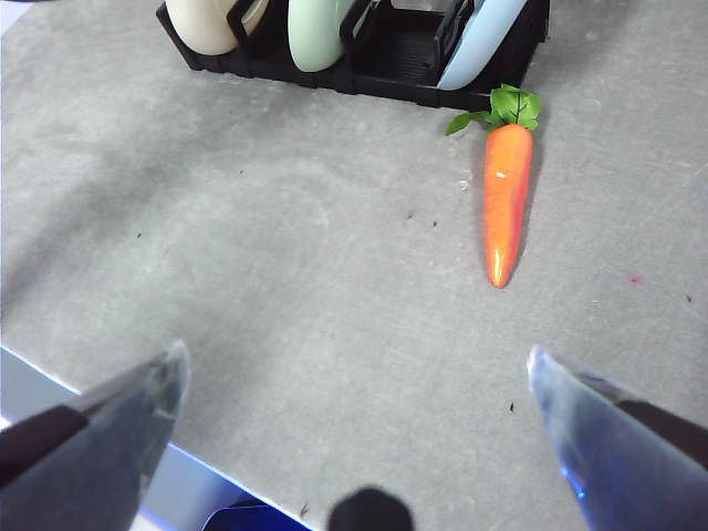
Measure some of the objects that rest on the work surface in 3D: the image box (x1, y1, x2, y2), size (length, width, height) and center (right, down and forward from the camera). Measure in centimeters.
1. orange carrot: [447, 85, 541, 288]; [17.3, 7.0, 4.0]; [11.0, -6.9, 41.4] cm

